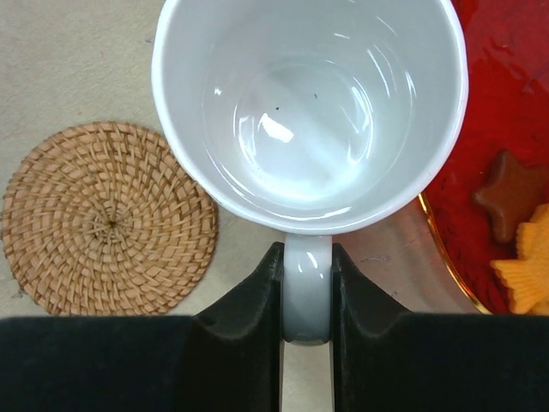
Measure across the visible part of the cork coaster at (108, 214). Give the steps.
Real size ~ 10.9 cm
Edges: (1, 218), (216, 218)
Size in the image = 216 - 1 = 215 px
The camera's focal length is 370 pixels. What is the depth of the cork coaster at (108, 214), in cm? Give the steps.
Distance from the camera = focal length * real size / size in the image = 370 * 10.9 / 215 = 18.8 cm
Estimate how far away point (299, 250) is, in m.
0.112
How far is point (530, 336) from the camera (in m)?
0.033
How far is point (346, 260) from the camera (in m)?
0.119
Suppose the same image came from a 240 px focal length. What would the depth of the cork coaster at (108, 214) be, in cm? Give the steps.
Distance from the camera = focal length * real size / size in the image = 240 * 10.9 / 215 = 12.2 cm
